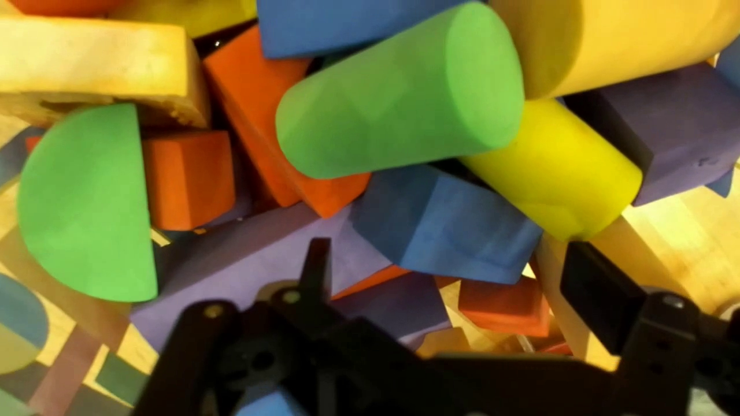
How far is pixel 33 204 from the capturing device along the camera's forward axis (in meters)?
0.153

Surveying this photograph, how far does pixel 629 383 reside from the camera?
0.077 metres

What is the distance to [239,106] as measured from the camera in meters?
0.148

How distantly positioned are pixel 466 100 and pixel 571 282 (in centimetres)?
9.0

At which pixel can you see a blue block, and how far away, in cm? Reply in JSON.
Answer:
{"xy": [462, 231], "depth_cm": 16.3}

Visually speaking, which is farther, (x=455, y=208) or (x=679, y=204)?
(x=679, y=204)

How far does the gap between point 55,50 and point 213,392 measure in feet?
0.375

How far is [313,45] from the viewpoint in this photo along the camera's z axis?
0.455 ft

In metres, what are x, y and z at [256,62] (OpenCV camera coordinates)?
(-0.039, -0.050, 0.146)

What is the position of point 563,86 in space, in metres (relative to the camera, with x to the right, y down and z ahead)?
(0.054, -0.034, 0.118)

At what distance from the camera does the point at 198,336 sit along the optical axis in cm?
9.5

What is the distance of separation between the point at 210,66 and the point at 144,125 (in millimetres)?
48

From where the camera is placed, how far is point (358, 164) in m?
0.136

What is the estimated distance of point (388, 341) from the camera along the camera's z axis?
9.0cm

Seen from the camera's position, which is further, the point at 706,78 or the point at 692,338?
the point at 706,78

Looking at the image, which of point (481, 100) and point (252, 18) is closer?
point (481, 100)

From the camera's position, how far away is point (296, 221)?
7.24 inches

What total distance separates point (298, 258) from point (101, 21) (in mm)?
109

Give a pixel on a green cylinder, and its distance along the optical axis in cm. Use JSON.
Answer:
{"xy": [398, 97], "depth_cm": 10.9}
